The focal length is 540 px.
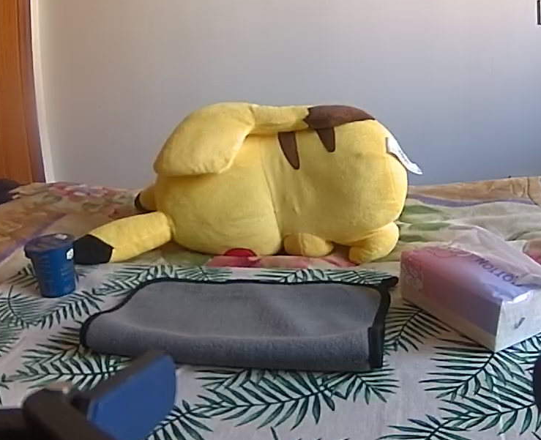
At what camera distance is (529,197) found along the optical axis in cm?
90.4

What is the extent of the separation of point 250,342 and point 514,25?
1451mm

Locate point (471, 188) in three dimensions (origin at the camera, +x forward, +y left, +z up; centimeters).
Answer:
(94.7, -36.7, 5.9)

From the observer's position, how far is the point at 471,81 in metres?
1.57

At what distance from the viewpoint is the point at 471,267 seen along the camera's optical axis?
1.618ft

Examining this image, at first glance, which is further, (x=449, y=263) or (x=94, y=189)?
(x=94, y=189)

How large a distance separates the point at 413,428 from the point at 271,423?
0.10m

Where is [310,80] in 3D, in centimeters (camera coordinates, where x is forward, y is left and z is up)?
(169.9, -12.2, 44.8)

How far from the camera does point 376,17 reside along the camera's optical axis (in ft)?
5.21

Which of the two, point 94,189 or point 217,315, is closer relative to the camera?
point 217,315

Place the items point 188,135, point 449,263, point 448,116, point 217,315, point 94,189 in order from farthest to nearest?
point 448,116 → point 94,189 → point 188,135 → point 217,315 → point 449,263

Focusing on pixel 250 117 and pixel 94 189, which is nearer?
pixel 250 117

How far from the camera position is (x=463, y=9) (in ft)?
4.96

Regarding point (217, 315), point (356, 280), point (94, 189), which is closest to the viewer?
point (217, 315)

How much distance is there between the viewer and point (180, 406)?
413 mm

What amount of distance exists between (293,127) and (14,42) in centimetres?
150.9

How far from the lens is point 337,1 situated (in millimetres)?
1604

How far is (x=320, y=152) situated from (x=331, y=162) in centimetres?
2.4

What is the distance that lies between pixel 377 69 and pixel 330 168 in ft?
3.33

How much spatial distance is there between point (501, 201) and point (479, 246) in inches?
17.47

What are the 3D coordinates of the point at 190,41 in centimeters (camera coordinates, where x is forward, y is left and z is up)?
(175.9, 28.2, 59.9)

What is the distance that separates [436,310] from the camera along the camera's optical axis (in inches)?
20.40

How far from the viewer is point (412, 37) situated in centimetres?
157.8
